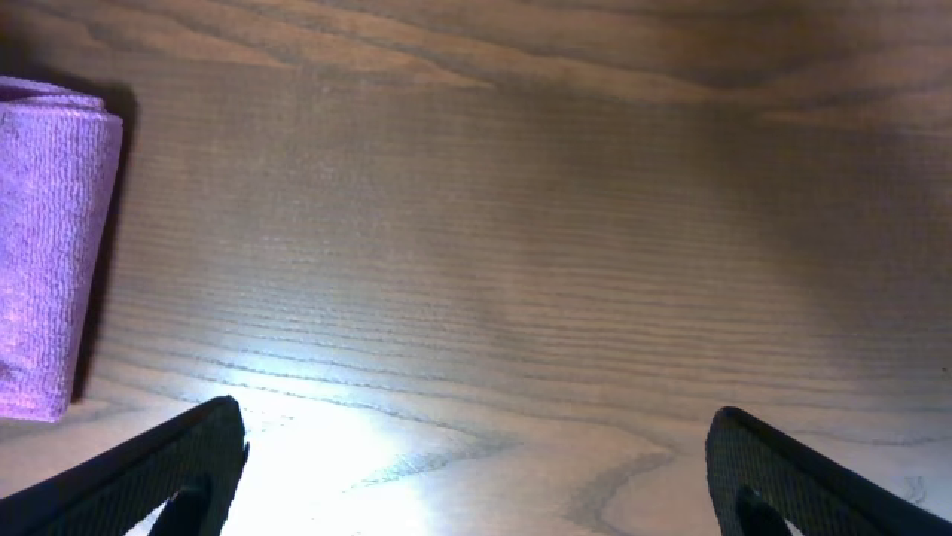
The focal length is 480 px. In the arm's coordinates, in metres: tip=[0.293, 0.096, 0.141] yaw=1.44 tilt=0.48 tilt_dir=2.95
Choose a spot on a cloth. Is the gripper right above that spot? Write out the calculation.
Cloth: at (61, 134)
Going straight down, the gripper lands at: (463, 350)
Error right in the image ≈ -0.184 m
Error up in the image ≈ 0.100 m
Image right, in the arm's axes = (cos(yaw), sin(yaw)) = (cos(1.44), sin(1.44)) = (0.130, 0.991)
Image up, in the arm's axes = (-sin(yaw), cos(yaw)) = (-0.991, 0.130)
Move = error right * image right + error up * image up = -0.184 * (0.130, 0.991) + 0.100 * (-0.991, 0.130) = (-0.123, -0.169) m
Target = tip + move = (0.293, 0.096) + (-0.123, -0.169) = (0.170, -0.073) m
Length of the move = sqrt((-0.123)^2 + (-0.169)^2) = 0.209 m
Lined up (within 0.02 m)? 0.209 >= 0.02, so no
